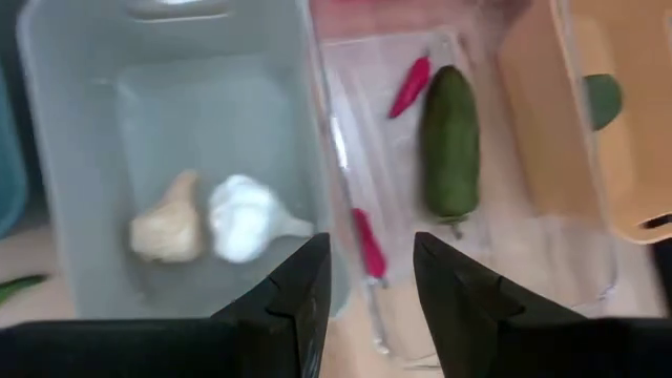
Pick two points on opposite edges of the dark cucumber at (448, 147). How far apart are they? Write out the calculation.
Physical size ≈ 4.5 cm
Opposite edges: (419, 147), (479, 147)
Size in the image = 479 − 419 = 60 px
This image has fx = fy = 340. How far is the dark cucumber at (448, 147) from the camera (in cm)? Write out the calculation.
Depth = focal length × physical size / size in the image = 340 × 4.5 / 60 = 25.5 cm
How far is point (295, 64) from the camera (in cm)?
24.2
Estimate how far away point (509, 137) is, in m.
0.302
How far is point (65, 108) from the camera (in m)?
0.179
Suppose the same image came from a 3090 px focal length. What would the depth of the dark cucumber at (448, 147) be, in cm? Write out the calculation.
Depth = focal length × physical size / size in the image = 3090 × 4.5 / 60 = 231.8 cm
